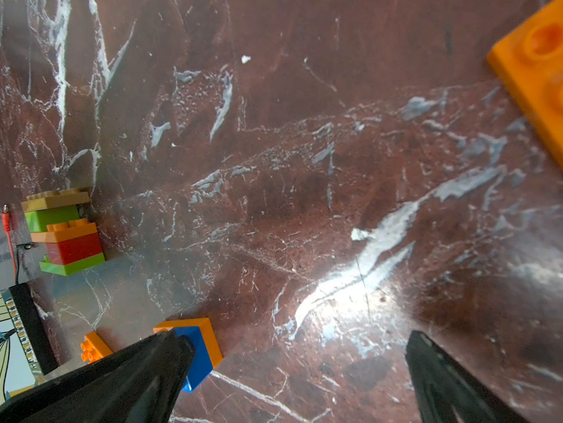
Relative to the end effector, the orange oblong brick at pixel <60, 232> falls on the left.
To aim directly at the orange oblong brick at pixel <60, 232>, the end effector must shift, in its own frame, down.
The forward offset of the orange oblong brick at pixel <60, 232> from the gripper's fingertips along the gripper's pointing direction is 11.6 cm.
